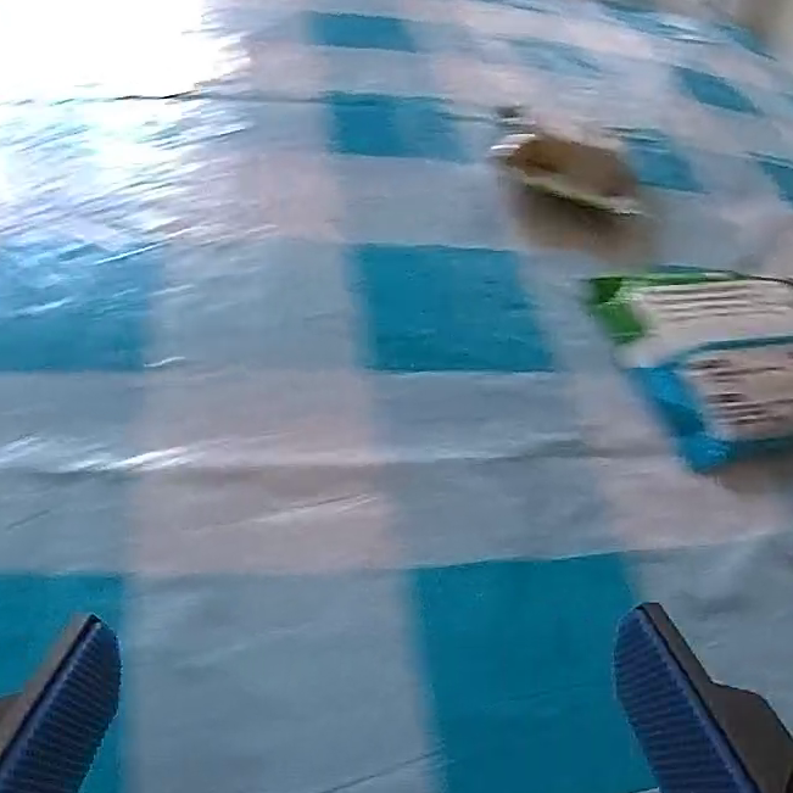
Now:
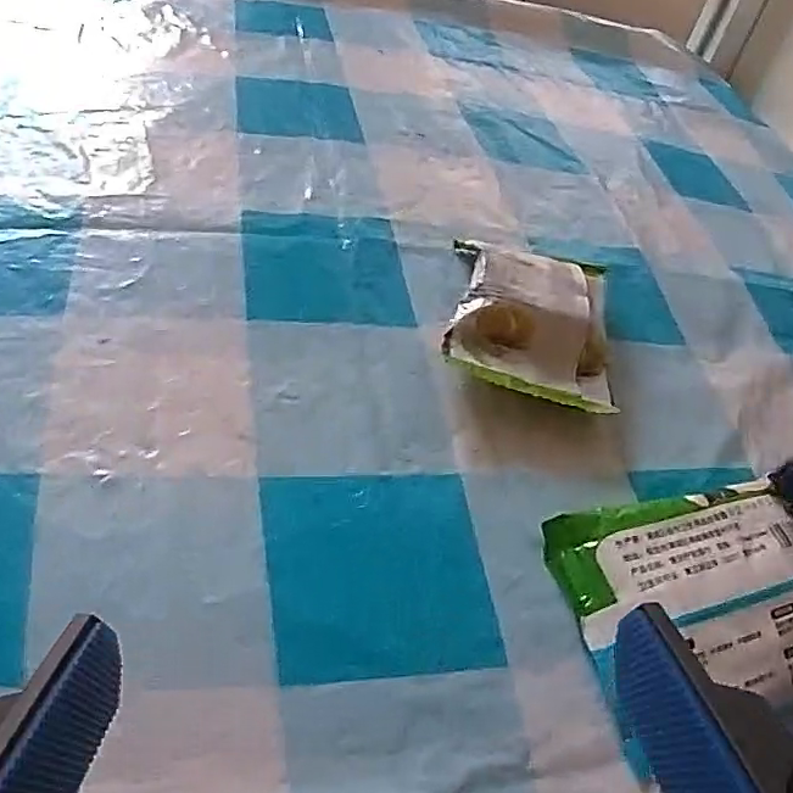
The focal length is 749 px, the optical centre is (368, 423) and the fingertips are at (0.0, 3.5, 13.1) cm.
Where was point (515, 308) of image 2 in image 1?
[550, 143]
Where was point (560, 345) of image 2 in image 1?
[591, 173]
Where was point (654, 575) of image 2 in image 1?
[681, 314]
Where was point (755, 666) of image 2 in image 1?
[780, 392]
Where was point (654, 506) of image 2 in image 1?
[680, 277]
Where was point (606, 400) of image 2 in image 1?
[633, 208]
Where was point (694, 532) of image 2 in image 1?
[718, 294]
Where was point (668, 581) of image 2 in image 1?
[694, 319]
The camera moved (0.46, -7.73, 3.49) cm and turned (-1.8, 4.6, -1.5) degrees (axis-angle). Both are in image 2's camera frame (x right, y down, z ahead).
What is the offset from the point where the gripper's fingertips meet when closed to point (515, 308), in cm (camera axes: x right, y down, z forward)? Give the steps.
Same point in image 1: (550, 143)
Lens distortion: too large to triangulate
Depth ≈ 22.9 cm
Right of the camera = (x - centre x) × depth / focal length = (515 - 368) × 22.9 / 749 = 4.5 cm
Down from the camera = (y - centre y) × depth / focal length = (308 - 423) × 22.9 / 749 = -3.5 cm
From the fingertips = (right, down, depth) - fingertips = (4.5, -3.5, 22.9) - (0.0, 3.5, 13.1) = (4.5, -7.0, 9.8) cm
If I closed now, would that point be between the fingertips? no
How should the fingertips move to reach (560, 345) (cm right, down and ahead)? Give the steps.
Same point in image 1: (591, 173)
Lens distortion: too large to triangulate
Depth ≈ 23.0 cm
Right of the camera ≈ 6.1 cm
Down from the camera ≈ -2.5 cm
From the fingertips = (right, down, depth) - fingertips = (6.1, -2.5, 23.0) - (0.0, 3.5, 13.1) = (6.1, -6.0, 9.9) cm
If I closed now, would that point be between the fingertips? no
